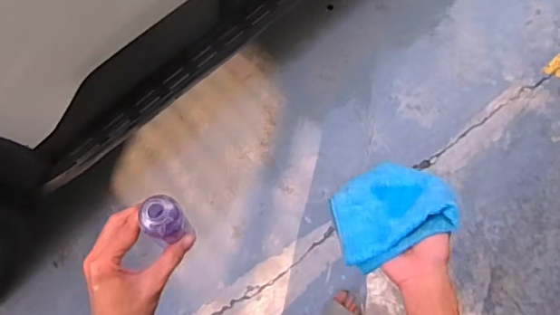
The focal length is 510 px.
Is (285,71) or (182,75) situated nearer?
(182,75)

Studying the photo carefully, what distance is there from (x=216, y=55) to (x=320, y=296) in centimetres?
80.1

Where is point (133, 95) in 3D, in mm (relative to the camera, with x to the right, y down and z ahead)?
(-401, -170, 1405)

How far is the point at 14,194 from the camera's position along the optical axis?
1307 millimetres

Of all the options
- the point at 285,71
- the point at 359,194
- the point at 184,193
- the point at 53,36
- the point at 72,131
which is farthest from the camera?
the point at 285,71

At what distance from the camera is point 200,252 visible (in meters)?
1.649

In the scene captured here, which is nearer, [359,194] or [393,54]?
[359,194]

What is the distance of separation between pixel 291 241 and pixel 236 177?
0.929ft

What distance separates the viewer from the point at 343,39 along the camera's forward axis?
1.968 m

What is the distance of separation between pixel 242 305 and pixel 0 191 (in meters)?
0.757

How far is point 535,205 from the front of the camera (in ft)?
5.639

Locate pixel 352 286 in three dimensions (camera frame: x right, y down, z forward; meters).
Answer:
(0.223, 0.400, 1.590)

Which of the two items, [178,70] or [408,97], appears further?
[408,97]

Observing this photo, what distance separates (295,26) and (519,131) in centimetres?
90.7

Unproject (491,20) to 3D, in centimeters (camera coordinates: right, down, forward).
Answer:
(84.4, -54.8, 204.7)

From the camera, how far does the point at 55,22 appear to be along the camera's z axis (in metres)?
1.172

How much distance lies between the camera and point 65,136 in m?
1.329

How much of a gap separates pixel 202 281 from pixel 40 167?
605mm

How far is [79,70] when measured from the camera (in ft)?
4.150

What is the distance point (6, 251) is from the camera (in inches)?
55.75

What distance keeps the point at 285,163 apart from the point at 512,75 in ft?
2.995

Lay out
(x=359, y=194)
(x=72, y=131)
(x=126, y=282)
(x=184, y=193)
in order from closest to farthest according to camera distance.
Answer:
(x=126, y=282) < (x=359, y=194) < (x=72, y=131) < (x=184, y=193)

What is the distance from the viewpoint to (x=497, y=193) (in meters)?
1.729
